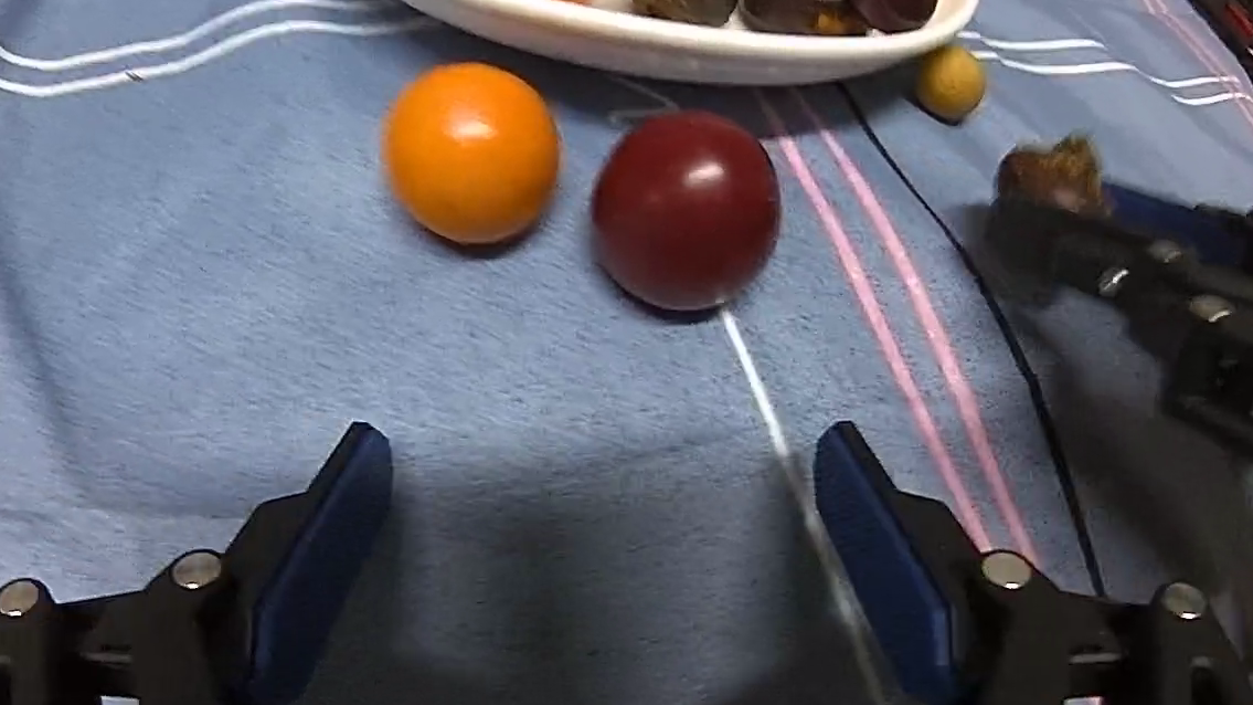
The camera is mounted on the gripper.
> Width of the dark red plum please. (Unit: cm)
3.7 centimetres
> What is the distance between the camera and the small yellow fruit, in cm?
19.2 centimetres
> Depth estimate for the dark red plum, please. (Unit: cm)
12.5 centimetres
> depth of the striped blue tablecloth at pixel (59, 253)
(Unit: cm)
12.8 centimetres
